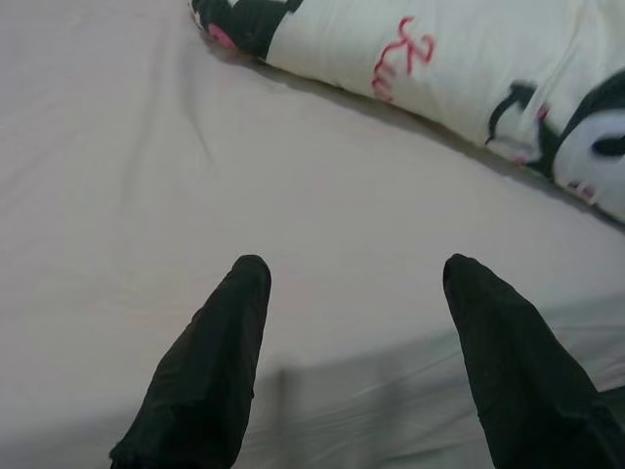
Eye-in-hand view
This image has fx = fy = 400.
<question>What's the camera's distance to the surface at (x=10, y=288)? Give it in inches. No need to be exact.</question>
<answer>approximately 11in</answer>
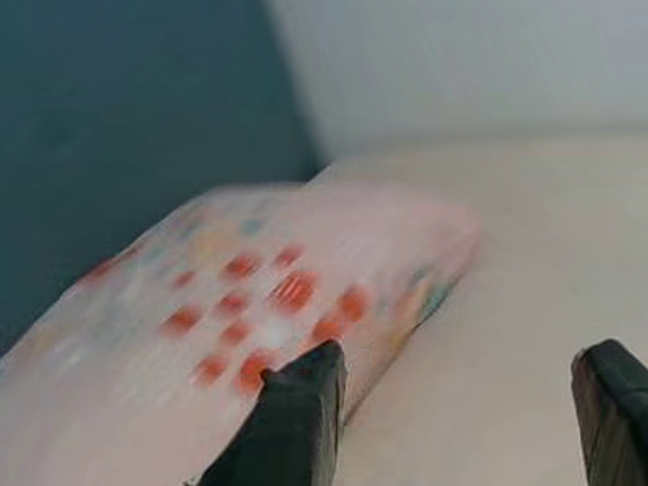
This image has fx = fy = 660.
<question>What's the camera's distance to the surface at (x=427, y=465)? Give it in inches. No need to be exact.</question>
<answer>approximately 20in</answer>
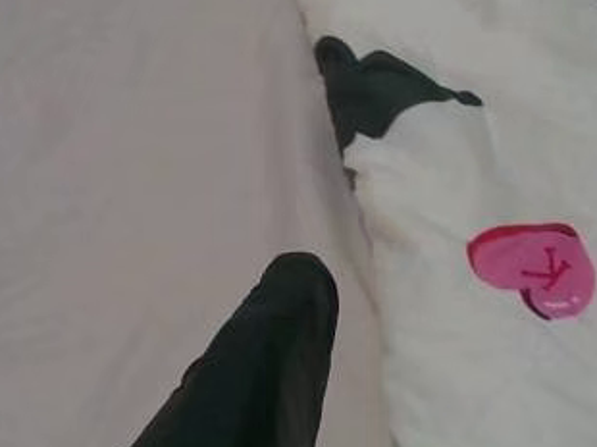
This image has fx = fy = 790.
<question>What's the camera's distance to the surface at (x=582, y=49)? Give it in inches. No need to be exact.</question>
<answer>approximately 21in</answer>
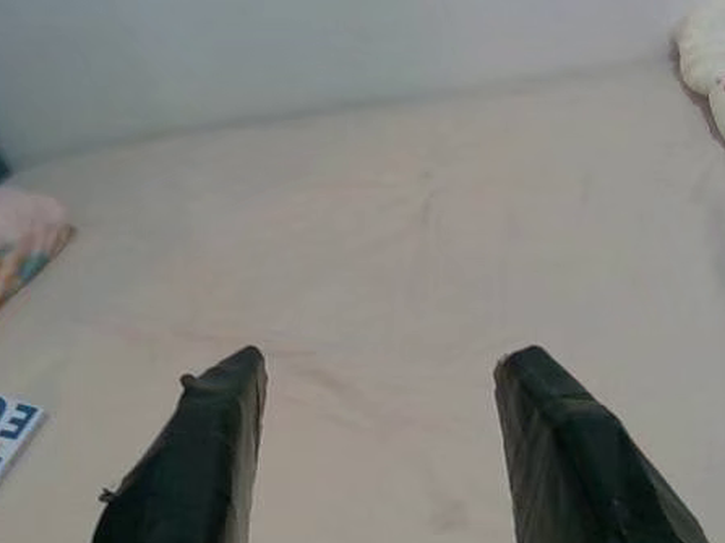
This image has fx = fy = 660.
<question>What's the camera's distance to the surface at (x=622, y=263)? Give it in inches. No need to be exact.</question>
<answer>approximately 25in</answer>
